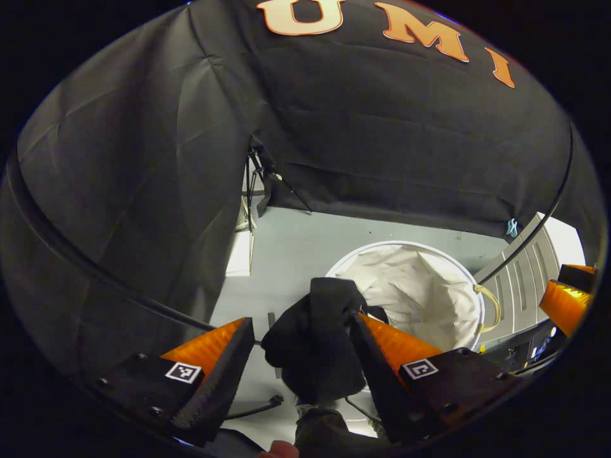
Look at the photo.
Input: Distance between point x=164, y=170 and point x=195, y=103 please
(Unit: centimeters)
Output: 30.7
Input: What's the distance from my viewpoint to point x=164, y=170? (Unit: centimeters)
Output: 52.1
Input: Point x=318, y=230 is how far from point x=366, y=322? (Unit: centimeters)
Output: 91.7
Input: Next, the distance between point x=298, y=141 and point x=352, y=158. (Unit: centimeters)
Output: 24.8
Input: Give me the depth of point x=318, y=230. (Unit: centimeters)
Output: 104.4
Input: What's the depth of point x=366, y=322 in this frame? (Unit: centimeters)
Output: 13.0
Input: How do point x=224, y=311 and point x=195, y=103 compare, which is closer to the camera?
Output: point x=195, y=103
